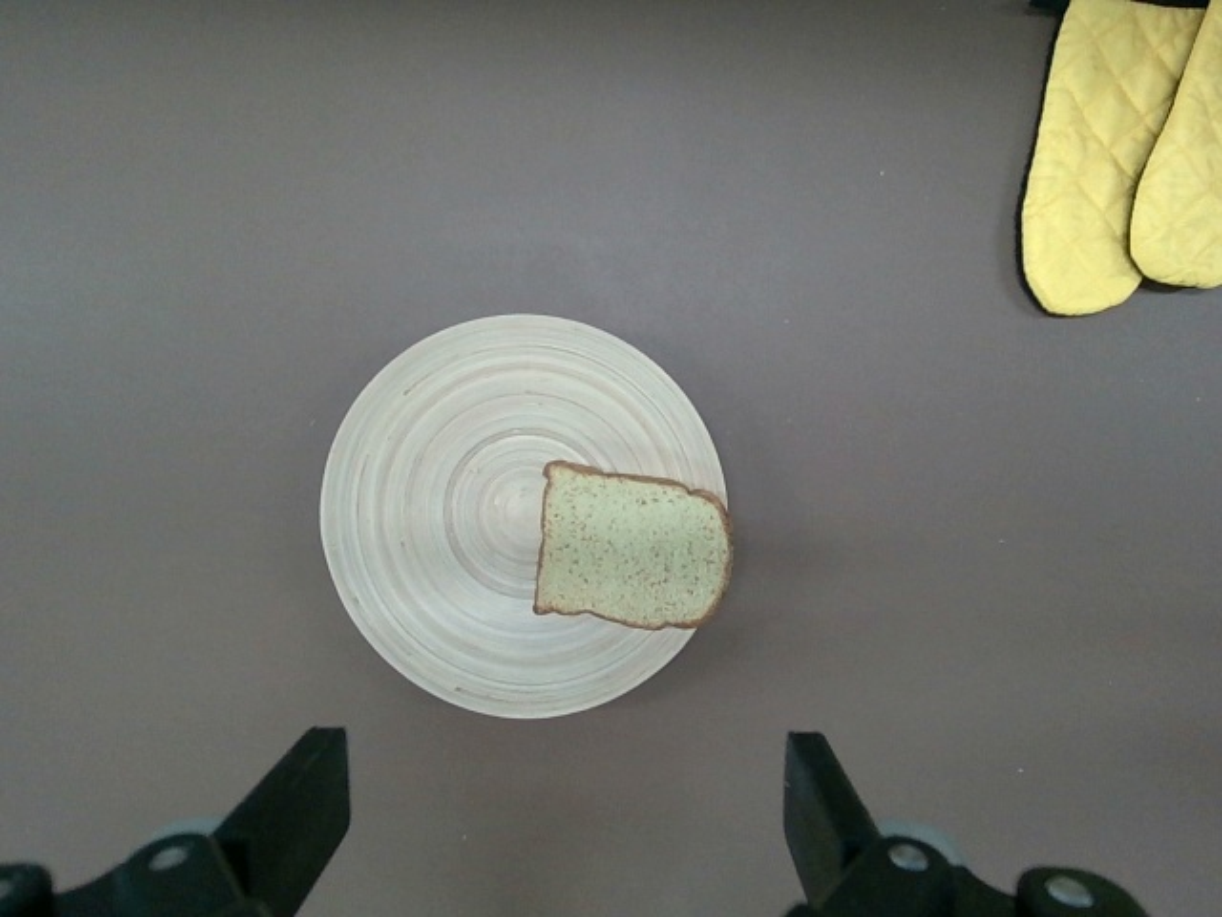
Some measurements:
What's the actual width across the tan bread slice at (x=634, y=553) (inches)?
5.5 inches
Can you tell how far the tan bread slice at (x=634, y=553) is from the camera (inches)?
21.2 inches
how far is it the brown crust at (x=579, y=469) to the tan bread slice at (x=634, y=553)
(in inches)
2.9 inches
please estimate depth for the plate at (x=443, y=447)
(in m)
0.557 meters
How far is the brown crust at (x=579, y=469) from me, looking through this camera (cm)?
54.8 centimeters
